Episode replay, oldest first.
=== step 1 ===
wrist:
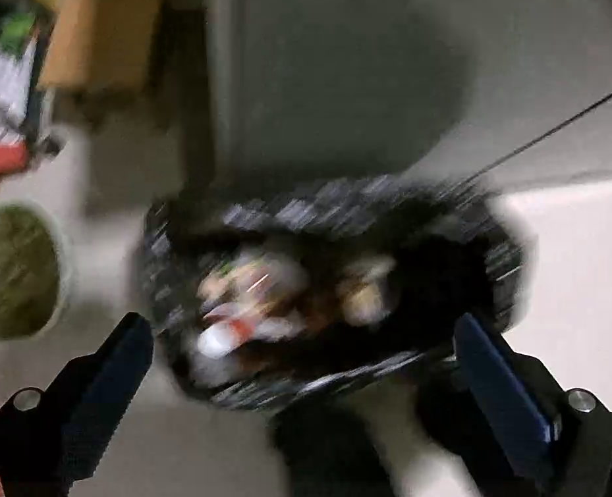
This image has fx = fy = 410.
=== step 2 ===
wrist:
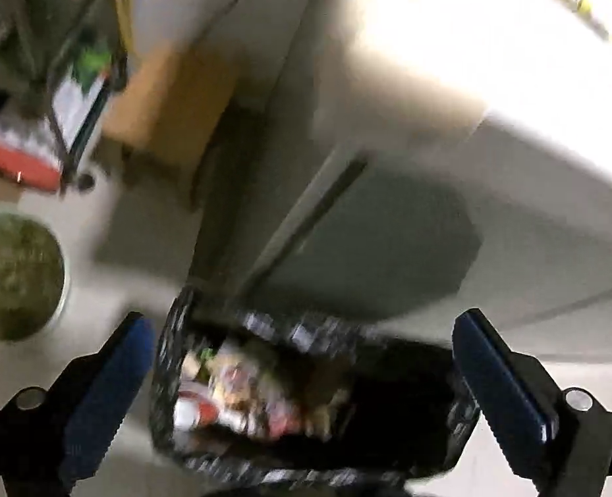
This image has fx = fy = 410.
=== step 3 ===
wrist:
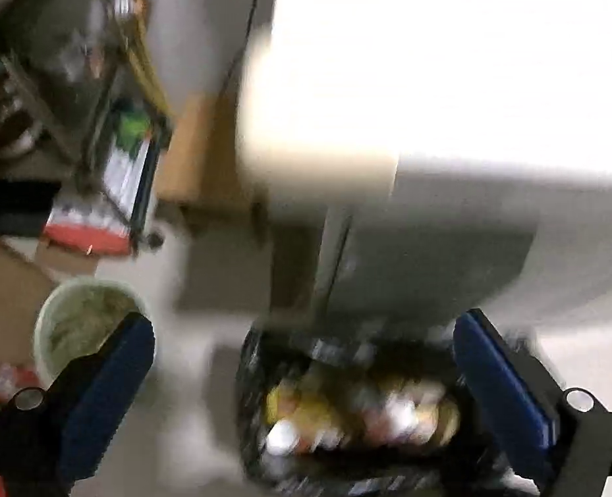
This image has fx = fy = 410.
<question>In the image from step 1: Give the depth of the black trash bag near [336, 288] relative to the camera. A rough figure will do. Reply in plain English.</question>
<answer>From the lens, the black trash bag near [336, 288] is about 70 cm away.</answer>
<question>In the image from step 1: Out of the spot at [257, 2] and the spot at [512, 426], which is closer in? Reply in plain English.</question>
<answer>In the depth comparison of the spot at [257, 2] and the spot at [512, 426], the closer one is the spot at [512, 426].</answer>
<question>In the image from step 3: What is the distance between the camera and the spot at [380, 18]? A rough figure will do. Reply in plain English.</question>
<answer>The camera's distance to the spot at [380, 18] comes out to 16 cm.</answer>
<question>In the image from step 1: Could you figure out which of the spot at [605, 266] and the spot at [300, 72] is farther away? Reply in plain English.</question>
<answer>Of the spot at [605, 266] and the spot at [300, 72], the more remote from the camera is the spot at [605, 266].</answer>
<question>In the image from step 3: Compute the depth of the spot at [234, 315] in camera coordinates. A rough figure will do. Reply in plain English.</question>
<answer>Measured from the camera, the spot at [234, 315] is 89 cm away.</answer>
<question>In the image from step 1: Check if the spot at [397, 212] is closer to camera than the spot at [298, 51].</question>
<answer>Nope</answer>
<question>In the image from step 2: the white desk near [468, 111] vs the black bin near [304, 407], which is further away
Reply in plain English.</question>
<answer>Ranking the white desk near [468, 111] and the black bin near [304, 407] by depth, the farther comes out as the black bin.</answer>
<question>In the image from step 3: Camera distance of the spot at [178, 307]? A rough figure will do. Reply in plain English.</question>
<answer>Relative to the camera, the spot at [178, 307] sits at a depth of 89 cm.</answer>
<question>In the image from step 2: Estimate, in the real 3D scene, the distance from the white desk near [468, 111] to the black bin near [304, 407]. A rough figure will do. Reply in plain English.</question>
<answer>The estimated distance from the black bin near [304, 407] to the white desk near [468, 111] is 71 cm.</answer>
